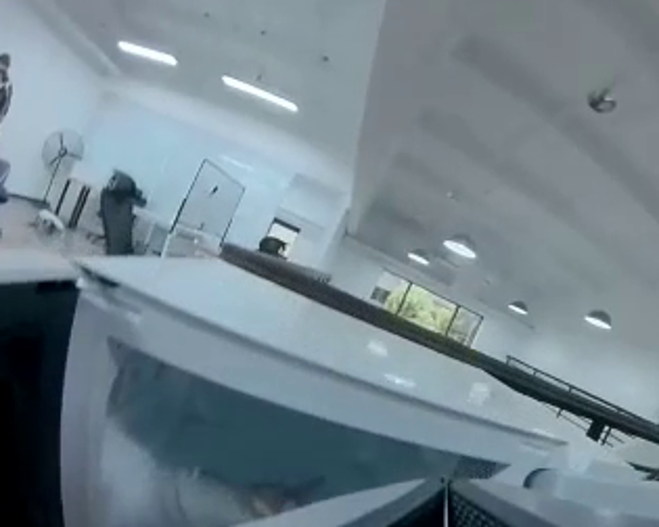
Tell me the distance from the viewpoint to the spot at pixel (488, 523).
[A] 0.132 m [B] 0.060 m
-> B
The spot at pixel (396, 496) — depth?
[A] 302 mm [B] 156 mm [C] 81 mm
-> C
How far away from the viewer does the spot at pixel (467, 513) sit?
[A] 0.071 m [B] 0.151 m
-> A
